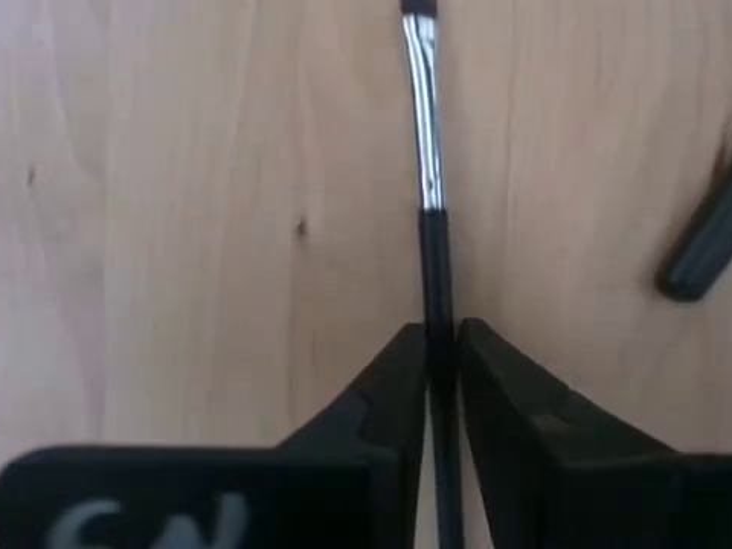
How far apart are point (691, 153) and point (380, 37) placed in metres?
0.07

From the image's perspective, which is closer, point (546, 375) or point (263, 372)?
point (546, 375)

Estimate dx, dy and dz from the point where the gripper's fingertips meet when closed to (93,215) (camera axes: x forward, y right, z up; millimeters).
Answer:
(3, -77, 32)

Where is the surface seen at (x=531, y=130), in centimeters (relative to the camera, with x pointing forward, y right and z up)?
(9.3, 3.2, 2.8)

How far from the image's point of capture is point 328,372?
10.4 cm

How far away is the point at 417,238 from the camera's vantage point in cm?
9.7

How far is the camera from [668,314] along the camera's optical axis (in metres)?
0.09

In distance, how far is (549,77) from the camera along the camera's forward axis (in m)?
0.09

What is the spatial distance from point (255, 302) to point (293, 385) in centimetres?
1.9

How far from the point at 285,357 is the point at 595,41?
0.290 ft

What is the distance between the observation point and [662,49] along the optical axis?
0.300 ft

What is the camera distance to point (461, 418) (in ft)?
0.33

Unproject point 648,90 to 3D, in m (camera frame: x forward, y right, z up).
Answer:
(0.092, 0.055, 0.036)

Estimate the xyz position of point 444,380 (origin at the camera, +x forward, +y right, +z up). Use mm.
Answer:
(97, 16, -21)

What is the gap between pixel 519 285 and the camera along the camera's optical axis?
0.309 ft

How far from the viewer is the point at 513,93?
93 mm

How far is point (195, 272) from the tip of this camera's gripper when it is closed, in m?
0.06

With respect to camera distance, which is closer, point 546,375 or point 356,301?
point 546,375

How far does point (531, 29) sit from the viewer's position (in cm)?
9.4

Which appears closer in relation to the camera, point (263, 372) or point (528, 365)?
point (528, 365)

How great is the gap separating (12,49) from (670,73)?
5.41 inches

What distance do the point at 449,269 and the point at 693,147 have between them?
0.175 ft

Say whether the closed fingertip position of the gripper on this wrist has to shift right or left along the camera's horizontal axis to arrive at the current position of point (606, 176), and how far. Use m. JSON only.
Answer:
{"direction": "right", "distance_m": 0.029}
